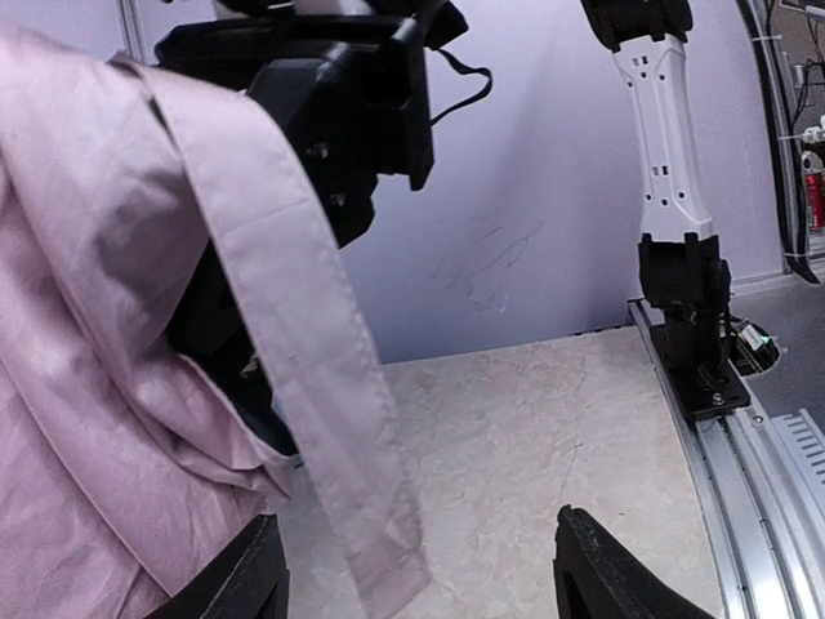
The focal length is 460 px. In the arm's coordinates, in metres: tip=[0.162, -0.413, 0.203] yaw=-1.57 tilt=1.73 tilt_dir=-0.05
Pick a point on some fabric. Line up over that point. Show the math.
Fabric: at (119, 157)
Spot straight below the gripper: below the picture
Error right in the picture ~ -0.026 m
Error up in the picture ~ -0.007 m, ignoring height (the point only appears above the landing spot because of the viewpoint)
Picture right, in the arm's axes = (cos(yaw), sin(yaw)) = (cos(-1.57), sin(-1.57)) = (0.001, -1.000)
Picture up, in the arm's axes = (-sin(yaw), cos(yaw)) = (1.000, 0.001)
Move = error right * picture right + error up * picture up = -0.026 * (0.001, -1.000) + (-0.007) * (1.000, 0.001) = (-0.007, 0.026) m
New position = tip + move = (0.162, -0.413) + (-0.007, 0.026) = (0.155, -0.387) m
Length of the move = sqrt((-0.007)**2 + 0.026**2) = 0.027 m
Lined up already (within 0.02 m)? 0.027 >= 0.02, so no
